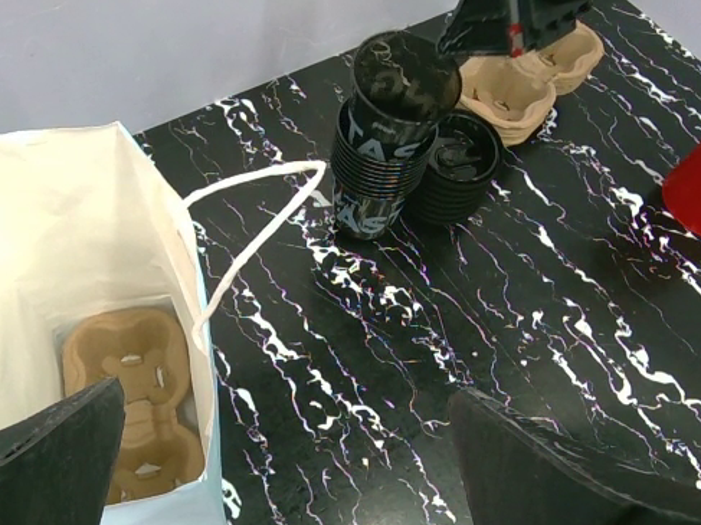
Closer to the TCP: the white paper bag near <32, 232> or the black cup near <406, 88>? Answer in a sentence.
My pick is the white paper bag.
